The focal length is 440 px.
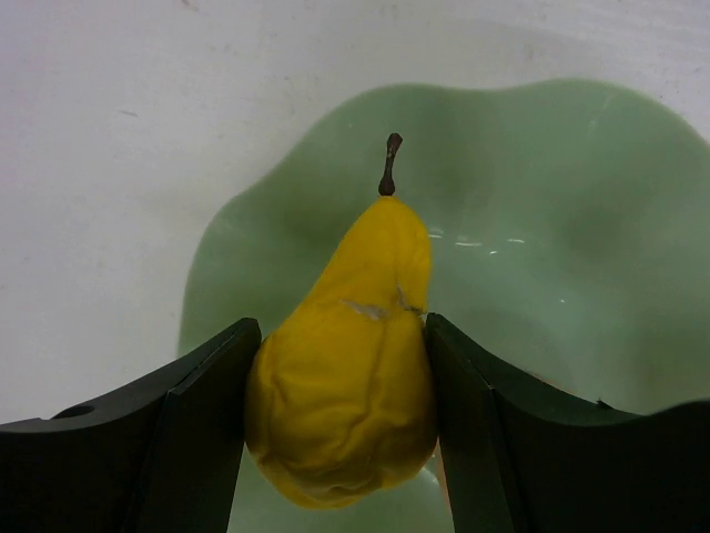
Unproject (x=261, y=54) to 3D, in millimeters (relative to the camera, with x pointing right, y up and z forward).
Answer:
(-47, 106, 214)

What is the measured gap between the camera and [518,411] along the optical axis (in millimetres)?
68

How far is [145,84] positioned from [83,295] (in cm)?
12.7

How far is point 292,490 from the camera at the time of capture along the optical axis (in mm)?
109

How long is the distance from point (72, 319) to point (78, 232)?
0.05 m

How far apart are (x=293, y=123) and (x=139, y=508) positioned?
0.599 feet

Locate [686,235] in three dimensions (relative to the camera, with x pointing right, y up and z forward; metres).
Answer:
(0.109, 0.011, 0.143)

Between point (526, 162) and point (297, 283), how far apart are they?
10.4 cm

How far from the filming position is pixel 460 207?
7.15 inches

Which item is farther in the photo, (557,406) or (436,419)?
(436,419)

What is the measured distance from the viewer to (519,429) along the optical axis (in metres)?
0.06

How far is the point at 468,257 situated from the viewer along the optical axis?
199 millimetres

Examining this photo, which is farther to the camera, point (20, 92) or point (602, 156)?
point (20, 92)

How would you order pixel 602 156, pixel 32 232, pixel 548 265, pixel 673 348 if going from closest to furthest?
pixel 602 156, pixel 673 348, pixel 548 265, pixel 32 232

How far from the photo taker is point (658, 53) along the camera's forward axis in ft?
0.58

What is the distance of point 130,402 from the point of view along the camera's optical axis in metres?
0.08

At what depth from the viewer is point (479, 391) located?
0.08 metres

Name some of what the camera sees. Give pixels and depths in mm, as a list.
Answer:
- yellow pear (346,366): 111 mm
